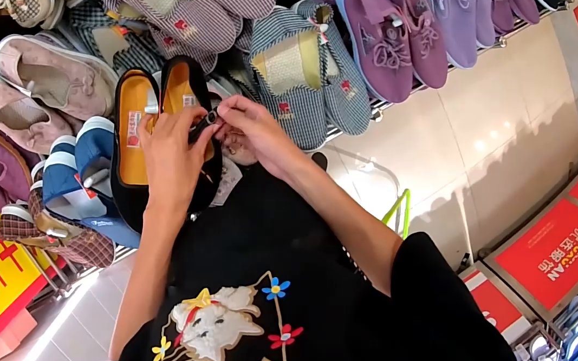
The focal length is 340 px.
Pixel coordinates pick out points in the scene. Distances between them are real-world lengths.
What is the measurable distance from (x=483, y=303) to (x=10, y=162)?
1.897m

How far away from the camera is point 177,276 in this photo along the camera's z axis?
41.9 centimetres

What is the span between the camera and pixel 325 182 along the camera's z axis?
0.439 metres

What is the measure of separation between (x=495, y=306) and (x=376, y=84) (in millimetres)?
1400

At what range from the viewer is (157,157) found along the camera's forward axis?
1.230 ft

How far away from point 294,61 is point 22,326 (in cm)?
71.1

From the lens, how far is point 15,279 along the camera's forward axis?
1.619 ft

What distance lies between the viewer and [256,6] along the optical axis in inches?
16.79

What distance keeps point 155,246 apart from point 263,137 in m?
0.195

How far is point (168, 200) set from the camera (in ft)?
1.242

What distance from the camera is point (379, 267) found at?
0.424 metres

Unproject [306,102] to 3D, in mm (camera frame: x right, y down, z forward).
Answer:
(31, -125, 527)

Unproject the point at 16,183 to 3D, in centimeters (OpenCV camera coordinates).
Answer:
(-49.8, -0.5, 46.7)

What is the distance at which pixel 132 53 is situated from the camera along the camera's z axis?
20.74 inches

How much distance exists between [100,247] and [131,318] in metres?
0.279

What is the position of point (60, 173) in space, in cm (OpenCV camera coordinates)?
(-33.6, -1.6, 41.2)

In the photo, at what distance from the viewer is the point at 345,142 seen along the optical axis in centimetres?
156.0

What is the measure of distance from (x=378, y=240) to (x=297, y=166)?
0.476 feet
